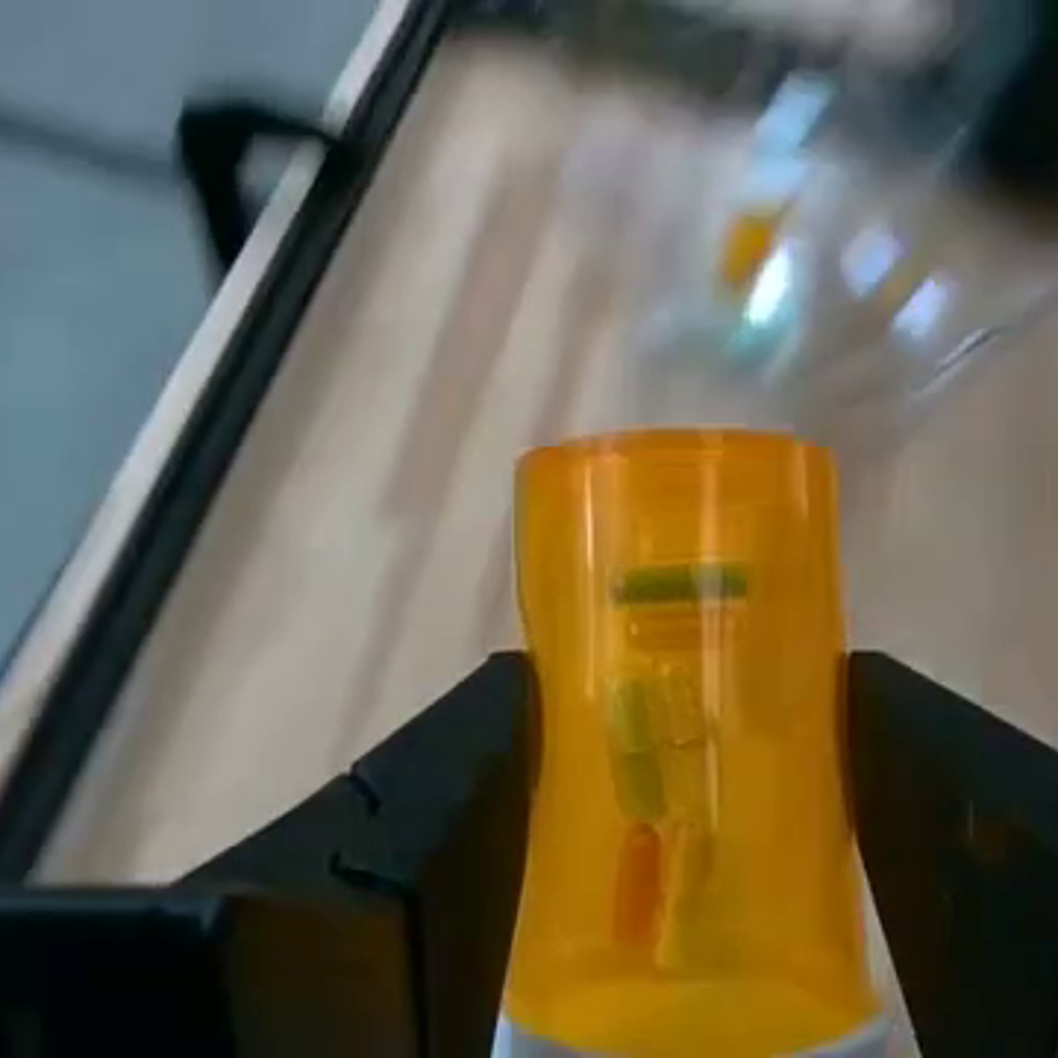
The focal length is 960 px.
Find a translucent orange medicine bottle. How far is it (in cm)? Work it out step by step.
Location: (686, 936)
Endpoints: (542, 742), (836, 742)
Size in pixels = 836 - 542 = 294 px
Real size ≈ 3.1 cm
Depth = focal length × real size / size in pixels = 960 × 3.1 / 294 = 10.1 cm
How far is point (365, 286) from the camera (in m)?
0.464
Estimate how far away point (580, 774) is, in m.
0.097
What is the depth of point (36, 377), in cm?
135.6
